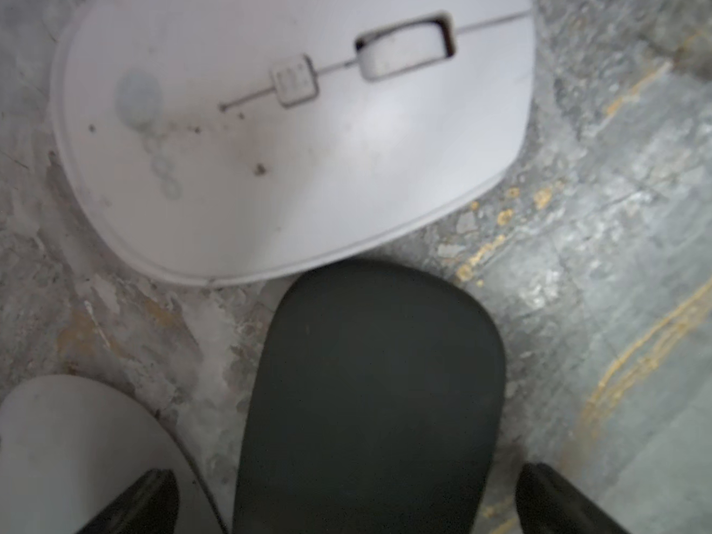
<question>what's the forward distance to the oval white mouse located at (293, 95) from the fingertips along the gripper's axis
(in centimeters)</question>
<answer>around 0.8 cm</answer>
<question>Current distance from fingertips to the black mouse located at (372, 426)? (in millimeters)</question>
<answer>around 21 mm</answer>
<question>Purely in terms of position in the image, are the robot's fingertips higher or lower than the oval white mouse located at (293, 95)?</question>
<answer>lower</answer>
